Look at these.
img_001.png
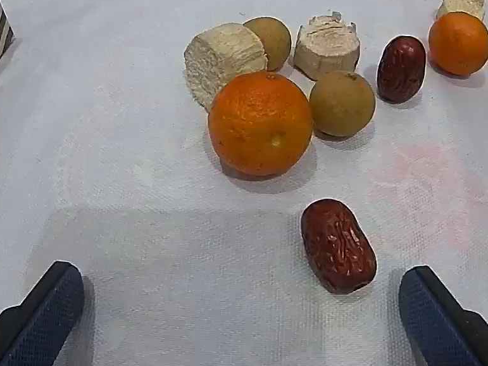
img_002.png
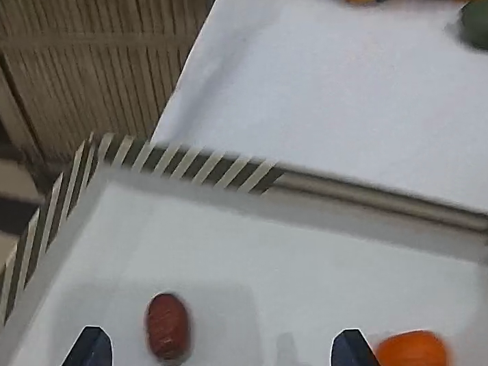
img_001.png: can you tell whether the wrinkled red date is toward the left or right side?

right

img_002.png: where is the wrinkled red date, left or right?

left

